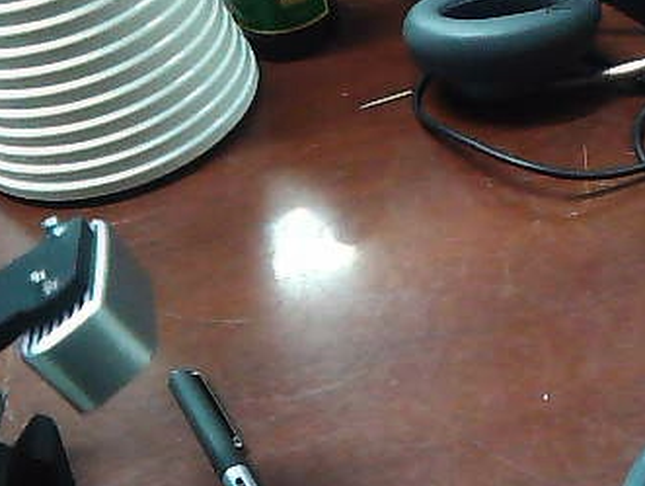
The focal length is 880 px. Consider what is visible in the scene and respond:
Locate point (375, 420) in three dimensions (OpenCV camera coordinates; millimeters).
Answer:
(20, 69, 341)

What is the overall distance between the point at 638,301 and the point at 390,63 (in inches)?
8.96

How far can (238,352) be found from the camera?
383 millimetres

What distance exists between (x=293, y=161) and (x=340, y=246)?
0.244 ft

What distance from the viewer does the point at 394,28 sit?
54.2 centimetres

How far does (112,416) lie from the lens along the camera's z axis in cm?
37.4

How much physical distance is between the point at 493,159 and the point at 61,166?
0.22 m

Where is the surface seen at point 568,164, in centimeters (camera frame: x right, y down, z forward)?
(11.8, -3.8, 42.0)

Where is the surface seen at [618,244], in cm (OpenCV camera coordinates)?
(12.8, 0.1, 37.5)

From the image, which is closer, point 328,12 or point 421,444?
point 421,444

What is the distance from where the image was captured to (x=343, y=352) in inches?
14.56

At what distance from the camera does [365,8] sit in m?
0.57

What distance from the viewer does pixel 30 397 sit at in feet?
1.29

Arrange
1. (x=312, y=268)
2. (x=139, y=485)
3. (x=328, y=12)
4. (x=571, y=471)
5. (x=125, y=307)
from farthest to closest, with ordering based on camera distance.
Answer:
(x=328, y=12)
(x=312, y=268)
(x=139, y=485)
(x=571, y=471)
(x=125, y=307)

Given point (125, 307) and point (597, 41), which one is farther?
point (597, 41)

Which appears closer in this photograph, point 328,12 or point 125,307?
point 125,307

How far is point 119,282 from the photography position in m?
0.23

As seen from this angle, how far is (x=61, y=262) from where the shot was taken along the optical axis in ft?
0.76

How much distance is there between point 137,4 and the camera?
0.45 metres

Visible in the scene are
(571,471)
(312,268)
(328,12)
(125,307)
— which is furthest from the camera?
(328,12)

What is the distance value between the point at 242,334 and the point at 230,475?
7.8cm

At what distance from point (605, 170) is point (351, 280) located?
12.7cm

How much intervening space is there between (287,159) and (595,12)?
172 mm
